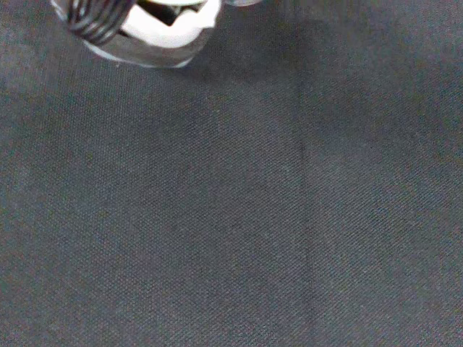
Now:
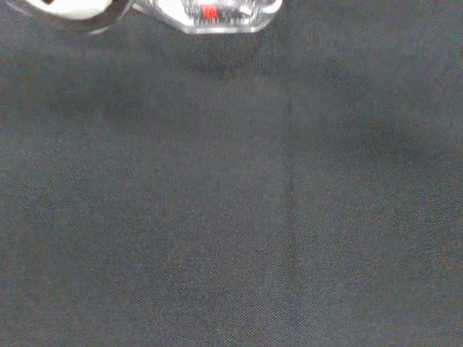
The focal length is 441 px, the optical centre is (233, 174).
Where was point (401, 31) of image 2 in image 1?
[446, 37]
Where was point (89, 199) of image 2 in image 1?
[4, 307]
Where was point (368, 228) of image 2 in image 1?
[418, 324]
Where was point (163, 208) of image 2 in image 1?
[118, 314]
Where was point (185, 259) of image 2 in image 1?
out of view
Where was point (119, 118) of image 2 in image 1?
[54, 177]
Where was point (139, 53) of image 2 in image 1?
[87, 81]
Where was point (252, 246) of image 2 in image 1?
out of view
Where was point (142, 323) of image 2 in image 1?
out of view
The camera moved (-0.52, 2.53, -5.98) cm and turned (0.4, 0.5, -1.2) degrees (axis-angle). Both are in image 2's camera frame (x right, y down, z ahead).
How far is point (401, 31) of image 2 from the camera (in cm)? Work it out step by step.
In image 1: (446, 37)
Lens distortion: small
Without the rotation = (446, 37) rotated by (-0.4, -0.5, 1.2) degrees = (444, 45)
Parallax in x = 444 - 401 = 43 px
Pixels from centre = 444 - 233 = 211 px
Depth = (focal length · move right - pixels from centre · move ahead) / parallax = (441 · (-0.52) - 211 · (-5.98)) / 43 = (-229.32 - (-1261.78)) / 43 = 1032.46 / 43 = 24.0 cm
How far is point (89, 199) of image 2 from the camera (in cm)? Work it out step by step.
In image 1: (4, 307)
Lens distortion: small
Without the rotation = (4, 307) rotated by (-0.4, -0.5, 1.2) degrees = (-4, 306)
Parallax in y = 306 - 199 = 107 px
Pixels from centre = 306 - 174 = 132 px
Depth = (focal length · move down - pixels from centre · move ahead) / parallax = (441 · 2.53 - 132 · (-5.98)) / 107 = (1115.73 - (-789.36)) / 107 = 1905.09 / 107 = 17.8 cm
